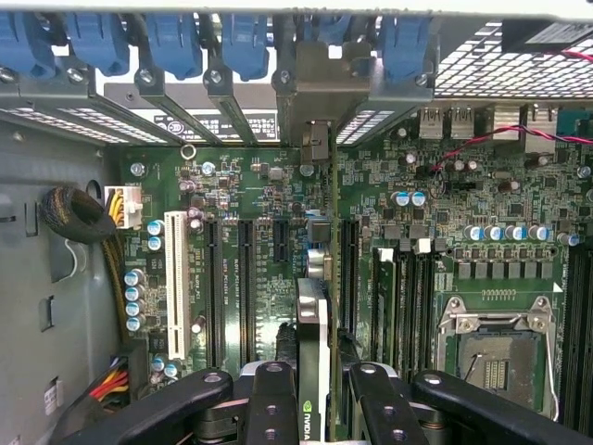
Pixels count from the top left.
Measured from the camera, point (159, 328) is 22.2cm away.
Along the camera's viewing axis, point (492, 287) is 22.6cm out.
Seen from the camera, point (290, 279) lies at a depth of 22.3cm.
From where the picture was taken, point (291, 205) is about 21.9cm away.
